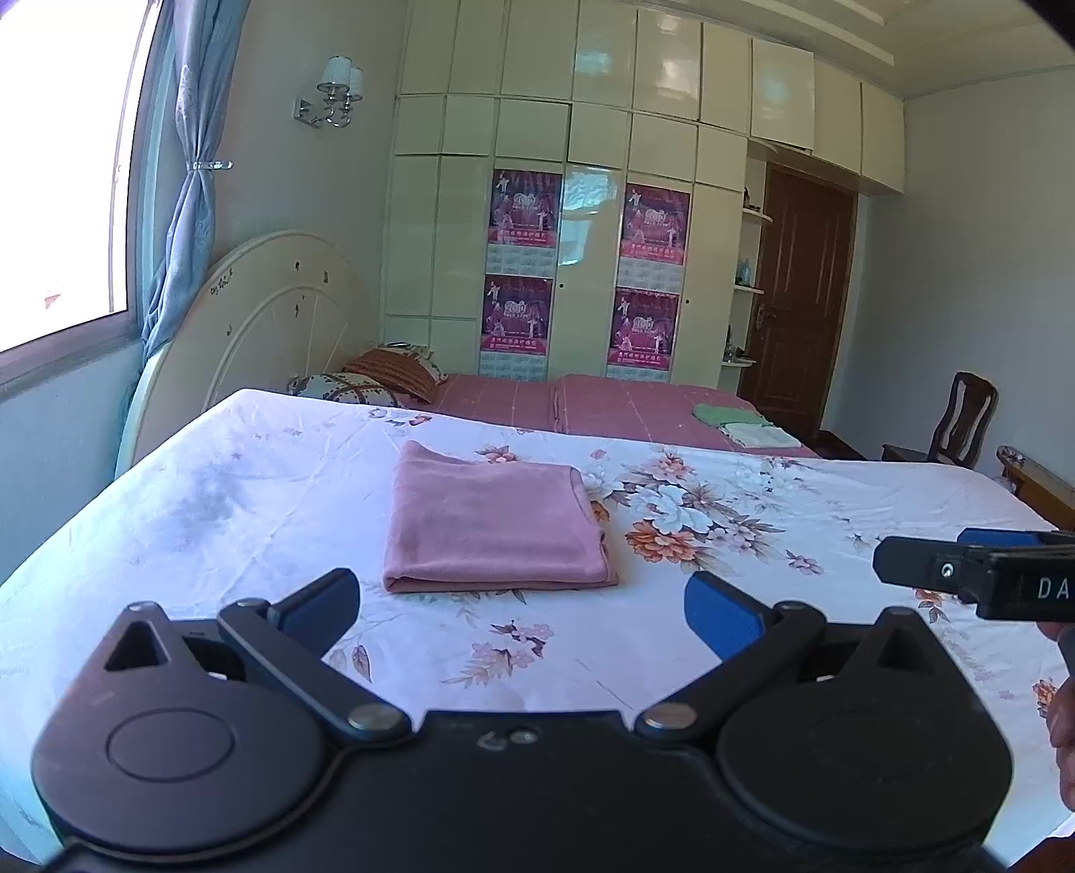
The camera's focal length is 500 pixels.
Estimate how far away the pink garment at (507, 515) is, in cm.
56.4
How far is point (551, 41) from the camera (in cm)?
206.0
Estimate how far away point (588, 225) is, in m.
2.53
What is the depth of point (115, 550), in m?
0.39
